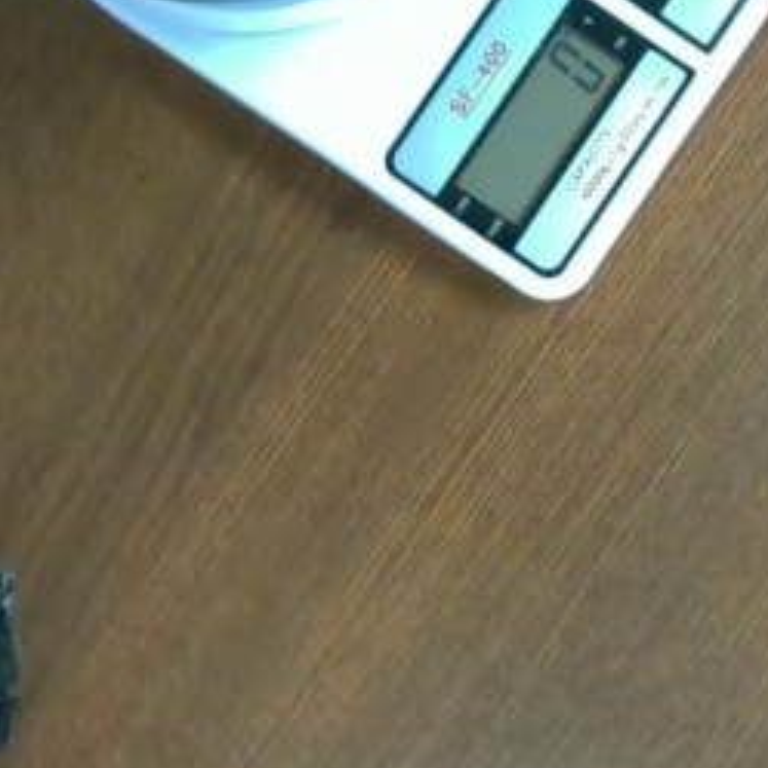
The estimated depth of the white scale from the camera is 266 mm.
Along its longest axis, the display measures 52 mm.
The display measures 20 mm across.
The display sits 266 mm from the camera.
